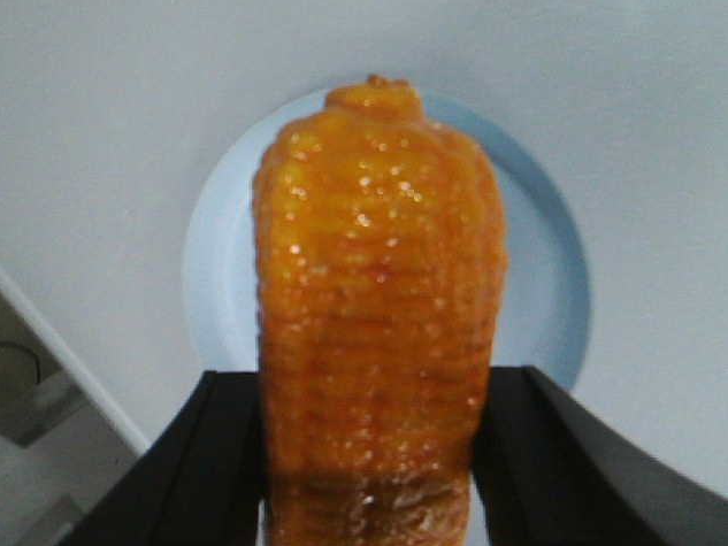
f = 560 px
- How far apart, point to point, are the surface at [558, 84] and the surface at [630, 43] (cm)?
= 3.2
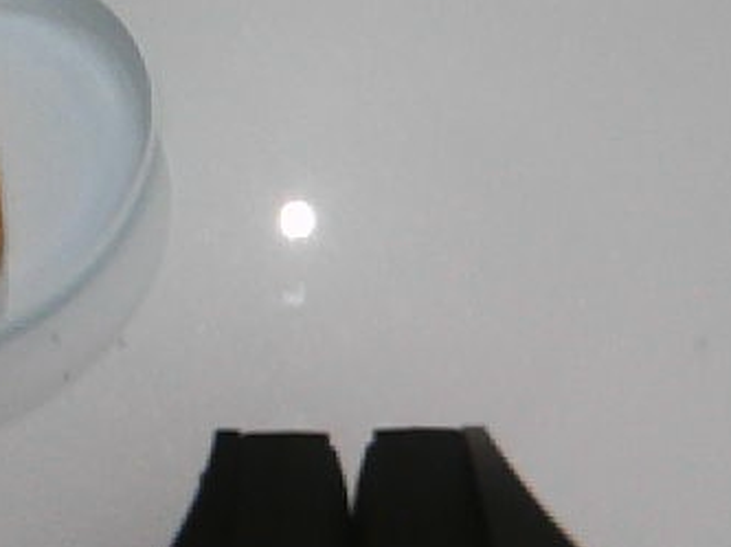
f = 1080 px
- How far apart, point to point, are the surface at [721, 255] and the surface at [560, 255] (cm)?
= 5.6
